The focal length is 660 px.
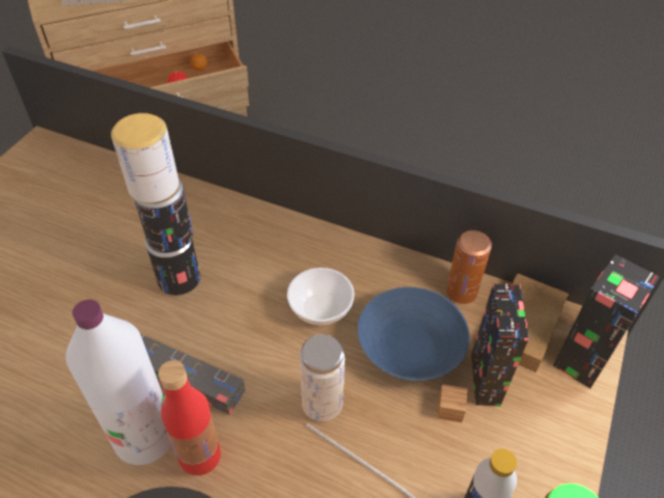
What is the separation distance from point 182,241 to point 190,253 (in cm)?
4.5

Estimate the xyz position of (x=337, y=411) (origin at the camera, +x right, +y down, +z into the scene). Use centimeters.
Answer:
(0.8, 23.8, 97.3)

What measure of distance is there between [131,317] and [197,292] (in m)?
0.116

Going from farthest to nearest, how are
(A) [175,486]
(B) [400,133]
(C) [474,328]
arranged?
(B) [400,133], (C) [474,328], (A) [175,486]

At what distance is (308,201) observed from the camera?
1229mm

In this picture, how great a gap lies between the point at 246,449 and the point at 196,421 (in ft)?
0.507

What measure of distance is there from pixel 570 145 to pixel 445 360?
167.4cm

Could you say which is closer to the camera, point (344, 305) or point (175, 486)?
point (175, 486)

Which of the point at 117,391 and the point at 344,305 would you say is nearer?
the point at 117,391

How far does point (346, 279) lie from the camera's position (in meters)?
1.106

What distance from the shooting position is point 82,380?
76.4 cm

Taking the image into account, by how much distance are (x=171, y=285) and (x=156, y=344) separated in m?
0.119

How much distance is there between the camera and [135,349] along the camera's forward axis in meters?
0.781

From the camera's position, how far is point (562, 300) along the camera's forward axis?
1.085 meters

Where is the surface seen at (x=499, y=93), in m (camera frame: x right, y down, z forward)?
(0.671, -0.621, 2.658)

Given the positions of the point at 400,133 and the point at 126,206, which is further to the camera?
the point at 400,133

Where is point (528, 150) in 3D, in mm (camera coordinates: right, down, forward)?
(720, -359, 2431)

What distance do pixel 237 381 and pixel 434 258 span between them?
423 mm

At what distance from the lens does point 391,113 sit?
256.9 cm

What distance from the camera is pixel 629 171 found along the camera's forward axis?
2.362 m

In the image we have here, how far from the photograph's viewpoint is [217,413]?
0.989m

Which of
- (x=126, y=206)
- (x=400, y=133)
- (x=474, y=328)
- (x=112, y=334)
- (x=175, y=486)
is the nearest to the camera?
(x=112, y=334)

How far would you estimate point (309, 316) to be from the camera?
1100mm
